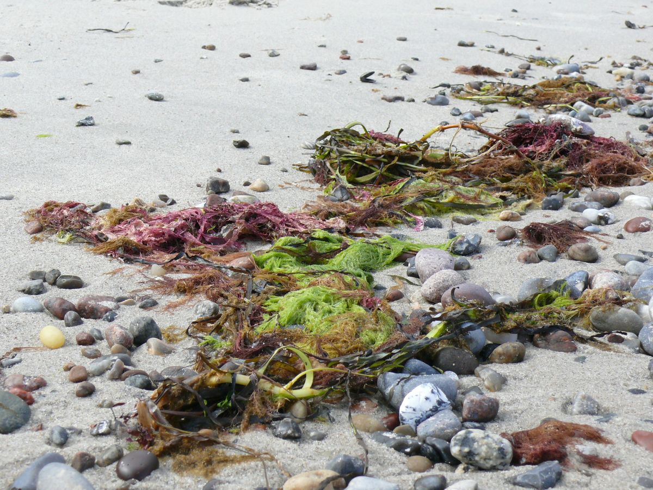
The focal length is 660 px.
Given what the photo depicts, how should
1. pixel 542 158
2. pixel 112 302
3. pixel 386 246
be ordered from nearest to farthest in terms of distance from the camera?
pixel 112 302 < pixel 386 246 < pixel 542 158

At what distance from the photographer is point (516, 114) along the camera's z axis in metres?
6.26

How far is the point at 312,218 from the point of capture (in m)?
3.90

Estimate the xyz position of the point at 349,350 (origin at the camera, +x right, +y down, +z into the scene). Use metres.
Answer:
(0.08, 0.40, 2.48)

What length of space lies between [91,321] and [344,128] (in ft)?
8.90

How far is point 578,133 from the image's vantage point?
5137 millimetres

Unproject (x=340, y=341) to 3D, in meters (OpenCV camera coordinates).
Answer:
(0.05, 0.37, 2.53)

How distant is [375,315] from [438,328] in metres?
0.29

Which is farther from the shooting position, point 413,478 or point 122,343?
point 122,343

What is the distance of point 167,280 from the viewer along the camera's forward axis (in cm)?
318

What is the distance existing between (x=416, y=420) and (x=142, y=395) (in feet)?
2.99

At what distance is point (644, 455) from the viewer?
6.09ft

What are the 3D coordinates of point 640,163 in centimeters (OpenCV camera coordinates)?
(227, -59, 477)

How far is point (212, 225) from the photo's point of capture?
3746 millimetres

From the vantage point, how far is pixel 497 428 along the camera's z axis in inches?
81.4

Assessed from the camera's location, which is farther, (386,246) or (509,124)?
(509,124)

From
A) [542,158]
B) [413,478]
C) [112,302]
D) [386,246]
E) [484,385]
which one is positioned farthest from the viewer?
[542,158]

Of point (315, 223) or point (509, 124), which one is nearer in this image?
point (315, 223)

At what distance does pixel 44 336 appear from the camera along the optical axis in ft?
8.45

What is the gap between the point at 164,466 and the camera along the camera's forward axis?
1879mm

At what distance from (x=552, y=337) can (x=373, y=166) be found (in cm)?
232

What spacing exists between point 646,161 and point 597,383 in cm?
317

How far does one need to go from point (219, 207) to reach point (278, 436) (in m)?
2.04
